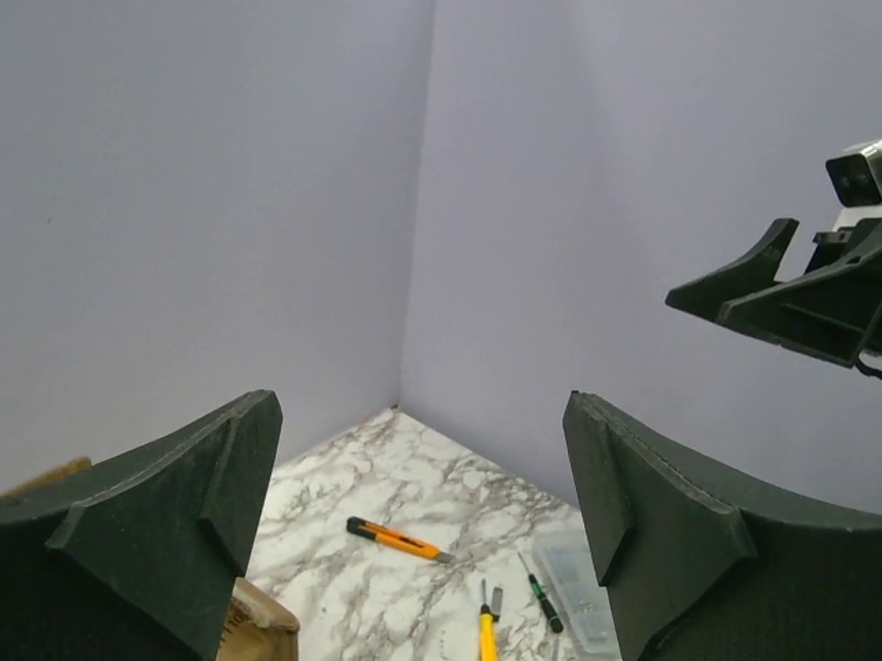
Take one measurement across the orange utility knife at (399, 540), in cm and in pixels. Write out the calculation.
Actual span ≈ 17.7 cm
Edges: (348, 523), (451, 558)
Span in pixels = √((451 - 348)² + (558 - 523)²) = 109 px
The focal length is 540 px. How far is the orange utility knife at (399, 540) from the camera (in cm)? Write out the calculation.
Depth = focal length × actual span / span in pixels = 540 × 17.7 / 109 = 87.7 cm
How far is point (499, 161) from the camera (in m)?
0.95
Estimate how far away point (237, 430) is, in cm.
11.9
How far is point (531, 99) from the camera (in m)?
0.89
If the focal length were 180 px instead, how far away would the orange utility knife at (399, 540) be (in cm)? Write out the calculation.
Depth = focal length × actual span / span in pixels = 180 × 17.7 / 109 = 29.2 cm
